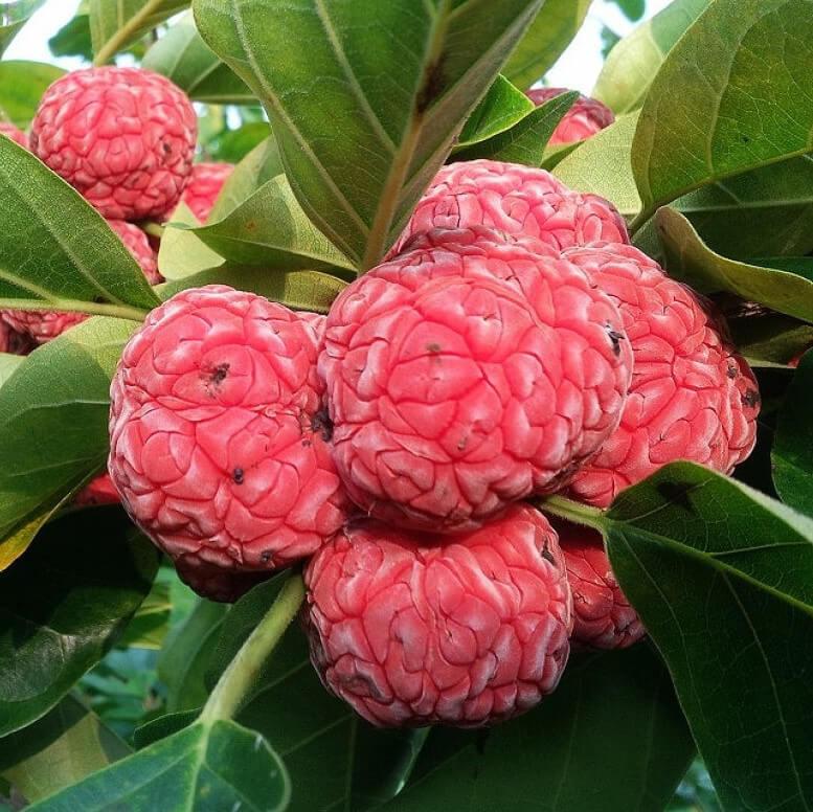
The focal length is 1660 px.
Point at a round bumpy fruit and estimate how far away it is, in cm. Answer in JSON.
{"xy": [470, 378], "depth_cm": 32.0}
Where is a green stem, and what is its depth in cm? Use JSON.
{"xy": [254, 653], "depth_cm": 34.0}
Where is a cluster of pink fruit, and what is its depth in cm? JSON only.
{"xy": [415, 425], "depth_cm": 32.0}
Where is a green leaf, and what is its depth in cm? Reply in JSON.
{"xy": [565, 748], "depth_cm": 41.2}
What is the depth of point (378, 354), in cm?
32.5
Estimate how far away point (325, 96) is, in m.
0.33
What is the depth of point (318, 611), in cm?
34.3
